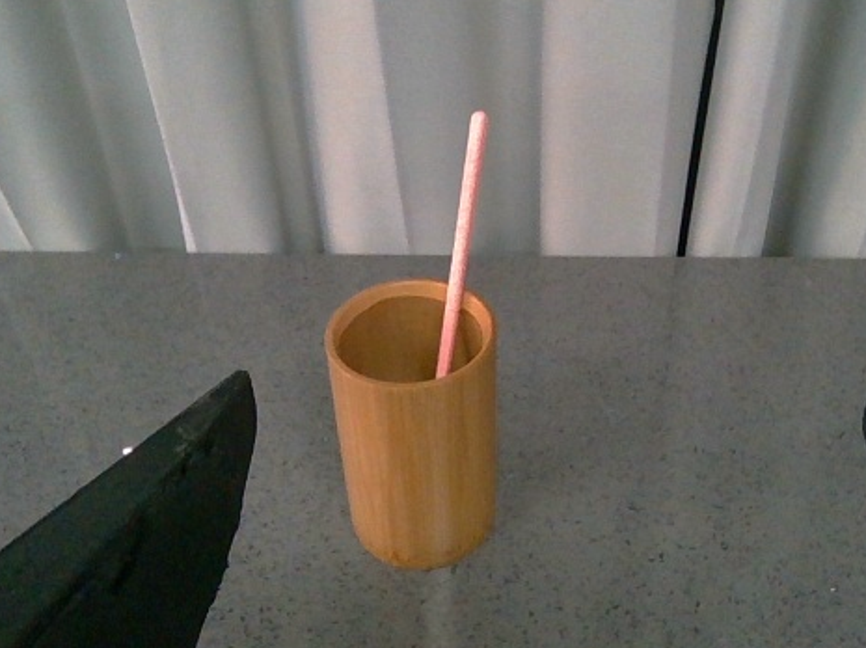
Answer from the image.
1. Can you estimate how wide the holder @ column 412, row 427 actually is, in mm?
74 mm
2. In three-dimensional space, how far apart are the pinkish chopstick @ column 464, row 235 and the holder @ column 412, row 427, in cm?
9.6 cm
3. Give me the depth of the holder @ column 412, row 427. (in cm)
32.9 cm
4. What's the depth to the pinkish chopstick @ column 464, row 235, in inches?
14.5 in
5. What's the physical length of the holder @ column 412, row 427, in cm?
14.7 cm
